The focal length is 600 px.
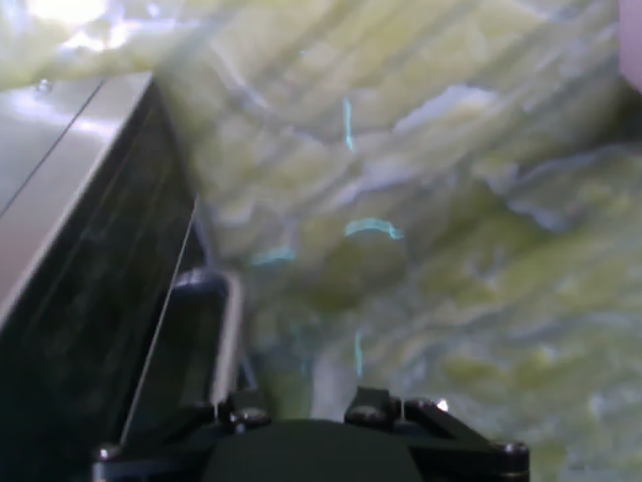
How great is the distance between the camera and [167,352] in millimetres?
290

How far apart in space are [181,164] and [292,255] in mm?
96

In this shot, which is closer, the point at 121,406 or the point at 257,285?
the point at 121,406

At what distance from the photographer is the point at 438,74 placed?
0.35 meters

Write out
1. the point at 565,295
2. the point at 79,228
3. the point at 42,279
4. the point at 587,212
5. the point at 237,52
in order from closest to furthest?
the point at 42,279 < the point at 79,228 < the point at 237,52 < the point at 587,212 < the point at 565,295

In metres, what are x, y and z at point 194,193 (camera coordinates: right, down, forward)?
(-0.080, -0.030, 0.384)

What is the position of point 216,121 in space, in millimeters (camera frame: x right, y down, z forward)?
(-63, -72, 361)

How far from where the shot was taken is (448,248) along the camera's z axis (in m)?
0.41

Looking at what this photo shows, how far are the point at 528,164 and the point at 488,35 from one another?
3.43 inches

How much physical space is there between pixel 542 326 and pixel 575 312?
0.03m

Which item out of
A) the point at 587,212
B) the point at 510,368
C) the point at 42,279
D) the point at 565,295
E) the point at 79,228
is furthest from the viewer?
the point at 510,368

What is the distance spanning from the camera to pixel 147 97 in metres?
0.33

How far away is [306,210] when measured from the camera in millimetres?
394

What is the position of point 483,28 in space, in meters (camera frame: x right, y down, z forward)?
(0.091, -0.118, 0.339)

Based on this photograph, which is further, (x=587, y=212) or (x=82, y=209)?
(x=587, y=212)

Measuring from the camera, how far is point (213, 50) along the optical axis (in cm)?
34.0

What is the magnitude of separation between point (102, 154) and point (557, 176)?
27.6 cm

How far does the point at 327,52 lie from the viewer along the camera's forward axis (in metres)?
0.34

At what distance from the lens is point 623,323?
0.45 m

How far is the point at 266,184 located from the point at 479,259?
0.15 meters

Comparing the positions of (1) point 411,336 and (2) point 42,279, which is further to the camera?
(1) point 411,336

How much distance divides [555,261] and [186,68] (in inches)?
10.83

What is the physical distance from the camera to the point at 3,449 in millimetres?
165
